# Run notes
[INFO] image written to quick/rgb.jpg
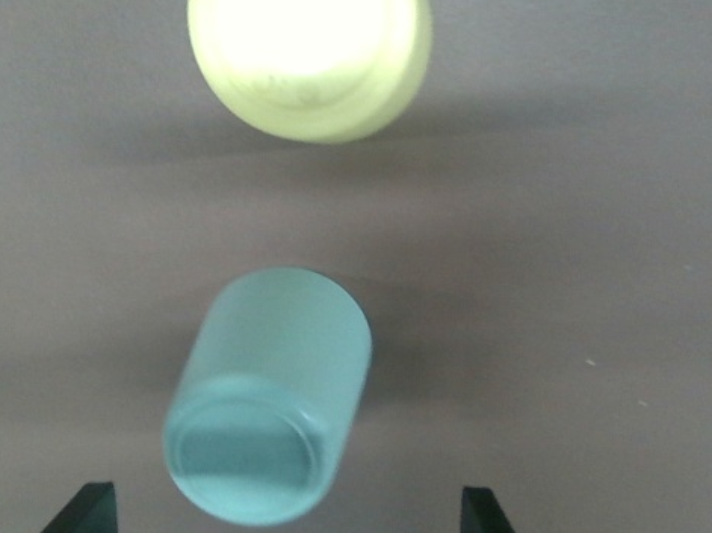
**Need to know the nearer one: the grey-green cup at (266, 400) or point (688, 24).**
grey-green cup at (266, 400)

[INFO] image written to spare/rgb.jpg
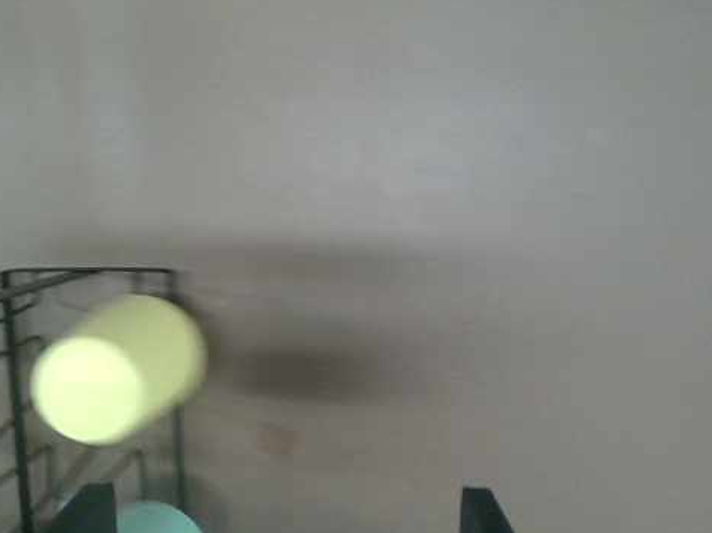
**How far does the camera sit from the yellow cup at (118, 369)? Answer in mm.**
298

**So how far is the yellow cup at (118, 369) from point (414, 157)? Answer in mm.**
251

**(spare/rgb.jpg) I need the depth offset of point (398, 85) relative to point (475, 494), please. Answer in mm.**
287

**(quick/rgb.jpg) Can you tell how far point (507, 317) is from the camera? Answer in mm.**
253

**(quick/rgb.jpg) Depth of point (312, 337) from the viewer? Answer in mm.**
206

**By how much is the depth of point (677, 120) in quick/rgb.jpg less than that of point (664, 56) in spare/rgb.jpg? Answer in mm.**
197

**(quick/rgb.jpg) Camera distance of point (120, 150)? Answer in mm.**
237

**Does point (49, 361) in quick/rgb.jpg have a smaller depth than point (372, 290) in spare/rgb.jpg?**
Yep

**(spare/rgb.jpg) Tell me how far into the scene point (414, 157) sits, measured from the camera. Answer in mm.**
432

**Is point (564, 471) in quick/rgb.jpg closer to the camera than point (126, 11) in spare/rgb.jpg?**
Yep

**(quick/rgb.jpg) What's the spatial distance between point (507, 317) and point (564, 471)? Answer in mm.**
85

